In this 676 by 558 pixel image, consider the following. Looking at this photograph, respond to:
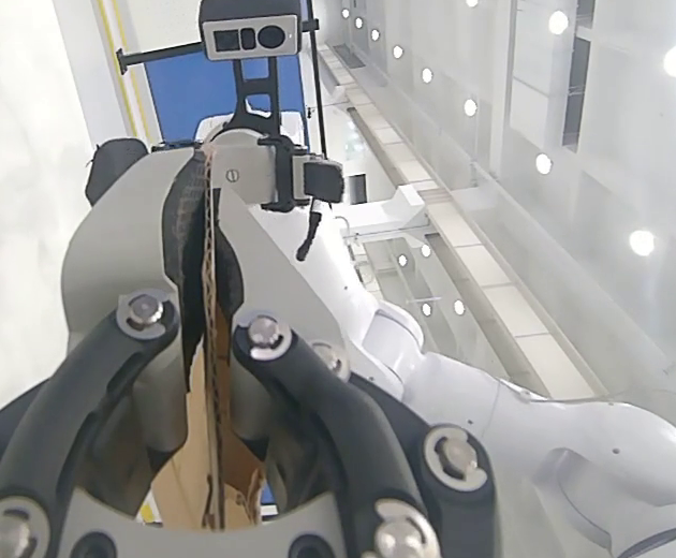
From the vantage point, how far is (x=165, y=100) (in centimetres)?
294.7

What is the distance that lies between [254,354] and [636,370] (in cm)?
591.9

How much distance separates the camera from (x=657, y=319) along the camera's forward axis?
5.113m

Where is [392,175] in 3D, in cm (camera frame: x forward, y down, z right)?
(736.5, -143.0, 75.2)

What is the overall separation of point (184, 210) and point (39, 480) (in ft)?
0.214

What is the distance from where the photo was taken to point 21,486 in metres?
0.061

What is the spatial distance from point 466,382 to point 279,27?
1.527ft

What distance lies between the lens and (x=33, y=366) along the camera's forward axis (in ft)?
1.257

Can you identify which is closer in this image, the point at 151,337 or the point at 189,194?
the point at 151,337

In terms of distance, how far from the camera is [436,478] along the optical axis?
0.078m

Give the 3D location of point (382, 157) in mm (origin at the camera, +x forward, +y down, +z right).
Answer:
(7383, -1697, 633)

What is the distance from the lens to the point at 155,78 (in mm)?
2844

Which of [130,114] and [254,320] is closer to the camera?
[254,320]

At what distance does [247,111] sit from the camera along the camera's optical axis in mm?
342

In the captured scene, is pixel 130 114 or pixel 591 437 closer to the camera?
pixel 591 437

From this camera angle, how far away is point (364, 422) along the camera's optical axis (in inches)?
3.17

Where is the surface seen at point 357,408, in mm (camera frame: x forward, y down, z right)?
(82, 19, 3)

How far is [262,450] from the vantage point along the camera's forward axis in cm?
9.7

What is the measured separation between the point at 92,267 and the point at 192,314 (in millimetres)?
25

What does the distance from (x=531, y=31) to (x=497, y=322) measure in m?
2.985

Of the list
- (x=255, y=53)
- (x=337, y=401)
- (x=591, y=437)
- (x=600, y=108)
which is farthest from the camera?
(x=600, y=108)

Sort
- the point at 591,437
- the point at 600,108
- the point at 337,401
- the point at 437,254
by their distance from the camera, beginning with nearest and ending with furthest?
1. the point at 337,401
2. the point at 591,437
3. the point at 600,108
4. the point at 437,254

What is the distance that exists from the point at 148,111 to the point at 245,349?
327.5 centimetres
